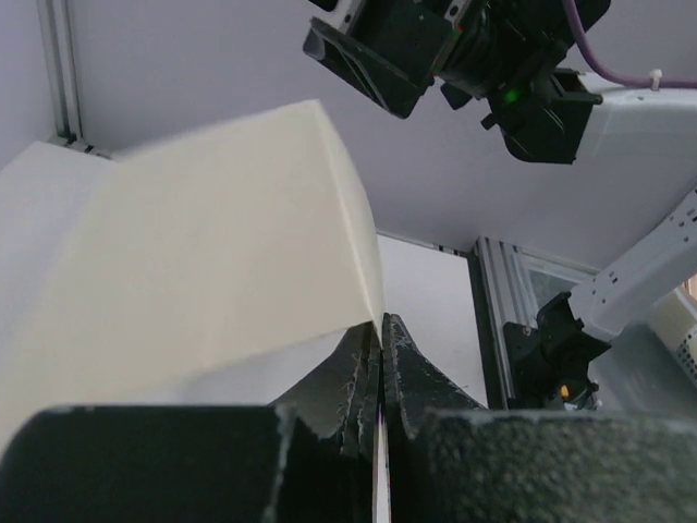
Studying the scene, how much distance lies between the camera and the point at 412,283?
2.410 feet

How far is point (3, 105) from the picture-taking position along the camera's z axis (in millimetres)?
649

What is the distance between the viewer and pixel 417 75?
279 millimetres

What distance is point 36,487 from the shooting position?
0.032 meters

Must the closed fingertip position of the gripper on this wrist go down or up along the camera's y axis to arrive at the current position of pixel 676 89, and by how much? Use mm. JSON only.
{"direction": "up", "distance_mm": 169}

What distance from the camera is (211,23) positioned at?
2.187 feet

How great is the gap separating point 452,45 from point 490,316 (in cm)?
53.5

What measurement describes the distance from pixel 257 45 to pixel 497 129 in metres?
0.379

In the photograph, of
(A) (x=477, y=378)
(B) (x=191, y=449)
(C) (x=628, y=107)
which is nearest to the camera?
(B) (x=191, y=449)

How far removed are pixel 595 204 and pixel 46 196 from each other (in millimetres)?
860

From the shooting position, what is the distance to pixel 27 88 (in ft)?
2.261

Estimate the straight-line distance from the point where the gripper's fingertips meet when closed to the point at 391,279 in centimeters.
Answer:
58.4

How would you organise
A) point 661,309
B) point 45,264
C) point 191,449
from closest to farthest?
1. point 191,449
2. point 45,264
3. point 661,309

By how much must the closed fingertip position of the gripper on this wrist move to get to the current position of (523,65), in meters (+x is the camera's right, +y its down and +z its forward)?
(0.113, -0.164, 0.184)

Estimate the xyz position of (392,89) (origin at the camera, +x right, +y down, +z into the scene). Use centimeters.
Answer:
(2.7, -9.7, 26.9)

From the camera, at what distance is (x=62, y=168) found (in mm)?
706

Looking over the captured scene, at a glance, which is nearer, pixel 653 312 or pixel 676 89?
pixel 676 89

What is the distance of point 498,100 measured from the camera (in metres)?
0.351

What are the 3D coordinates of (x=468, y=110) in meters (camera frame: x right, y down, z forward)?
(0.189, -0.231, 0.716)

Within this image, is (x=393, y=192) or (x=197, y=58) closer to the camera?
(x=197, y=58)

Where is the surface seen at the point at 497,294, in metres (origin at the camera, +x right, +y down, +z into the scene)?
(0.256, 0.058, 0.778)

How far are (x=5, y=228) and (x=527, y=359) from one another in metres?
0.688

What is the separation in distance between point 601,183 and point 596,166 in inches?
1.51

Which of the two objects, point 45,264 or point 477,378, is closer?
point 45,264

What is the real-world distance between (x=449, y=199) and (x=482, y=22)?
1.771ft

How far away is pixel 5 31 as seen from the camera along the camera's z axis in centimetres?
61.9

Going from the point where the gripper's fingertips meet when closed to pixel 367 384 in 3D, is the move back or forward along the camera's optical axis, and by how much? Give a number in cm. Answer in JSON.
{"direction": "back", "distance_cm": 5.9}
